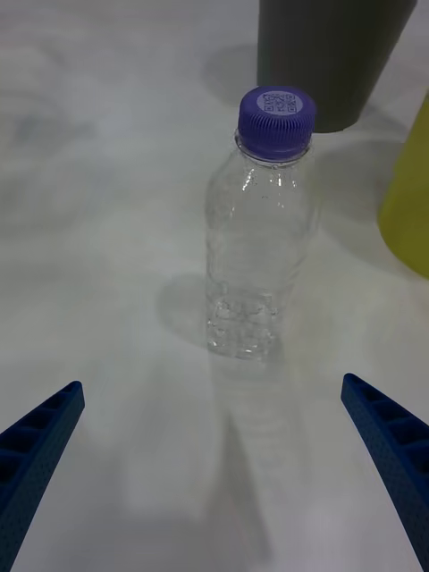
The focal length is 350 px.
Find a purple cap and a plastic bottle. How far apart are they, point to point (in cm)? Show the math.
Purple cap: pixel (273, 121), depth ≈ 13.0 cm
Plastic bottle: pixel (259, 217), depth ≈ 16.2 cm
Difference in the image plane ≈ 2.9 cm
Depth difference = 16.2 − 13.0 = 3.2 cm
Distance = √(difference in the image plane² + depth difference²) = √(2.9² + 3.2²) = 4.3 cm
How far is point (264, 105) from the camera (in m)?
0.13
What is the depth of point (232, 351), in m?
0.29
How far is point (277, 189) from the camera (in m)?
0.15
